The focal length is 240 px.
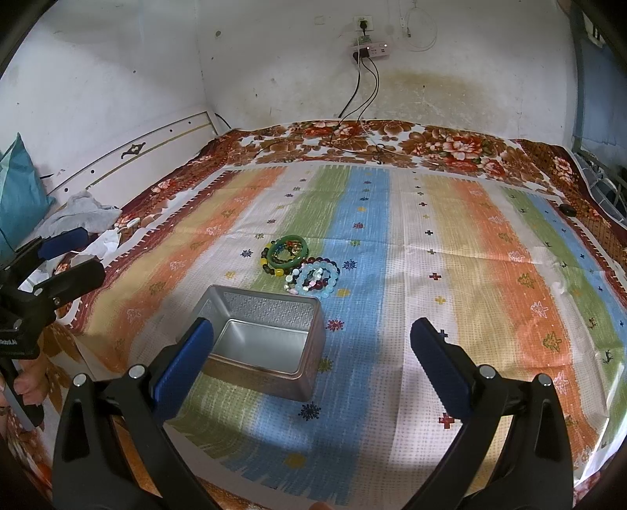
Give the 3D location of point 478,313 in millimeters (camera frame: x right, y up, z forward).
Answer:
(236, -85, 278)

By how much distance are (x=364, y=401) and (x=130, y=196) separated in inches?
43.95

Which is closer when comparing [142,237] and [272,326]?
[272,326]

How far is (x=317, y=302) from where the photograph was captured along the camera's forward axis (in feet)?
0.810

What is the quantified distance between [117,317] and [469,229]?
713mm

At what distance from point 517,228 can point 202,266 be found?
27.87 inches

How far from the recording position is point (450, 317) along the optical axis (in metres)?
0.282

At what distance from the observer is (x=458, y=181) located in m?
0.632

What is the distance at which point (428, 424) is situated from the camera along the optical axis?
17.9 centimetres

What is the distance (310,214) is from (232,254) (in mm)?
196

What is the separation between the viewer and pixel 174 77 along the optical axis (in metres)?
0.905

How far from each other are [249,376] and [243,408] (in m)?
0.060

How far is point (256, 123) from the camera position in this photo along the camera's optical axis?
1233 millimetres

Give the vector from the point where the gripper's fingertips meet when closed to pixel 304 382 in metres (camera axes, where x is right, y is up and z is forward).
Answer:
(-0.009, -0.081, 0.069)

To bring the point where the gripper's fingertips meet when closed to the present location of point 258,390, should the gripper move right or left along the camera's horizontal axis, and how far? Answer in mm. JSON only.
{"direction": "left", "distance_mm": 62}

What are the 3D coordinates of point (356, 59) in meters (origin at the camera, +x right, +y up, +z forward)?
(0.196, 0.881, 0.816)

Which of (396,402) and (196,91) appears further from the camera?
(196,91)

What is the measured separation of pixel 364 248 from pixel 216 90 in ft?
4.599

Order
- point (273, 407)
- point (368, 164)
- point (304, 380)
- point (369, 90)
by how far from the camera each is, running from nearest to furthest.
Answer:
point (304, 380) < point (273, 407) < point (368, 164) < point (369, 90)

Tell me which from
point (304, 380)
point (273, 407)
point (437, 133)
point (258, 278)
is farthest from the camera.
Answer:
point (437, 133)

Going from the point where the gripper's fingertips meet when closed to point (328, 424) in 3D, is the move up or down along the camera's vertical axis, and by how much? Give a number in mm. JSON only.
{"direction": "down", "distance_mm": 135}

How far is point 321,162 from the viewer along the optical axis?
2.604 feet

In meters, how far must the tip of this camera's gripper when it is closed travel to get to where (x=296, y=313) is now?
0.146

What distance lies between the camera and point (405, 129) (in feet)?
3.000

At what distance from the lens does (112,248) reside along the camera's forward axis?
1.600ft

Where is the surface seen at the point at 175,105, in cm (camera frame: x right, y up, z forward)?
(-76.0, 82.0, 97.7)

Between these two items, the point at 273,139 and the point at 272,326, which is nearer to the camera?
the point at 272,326
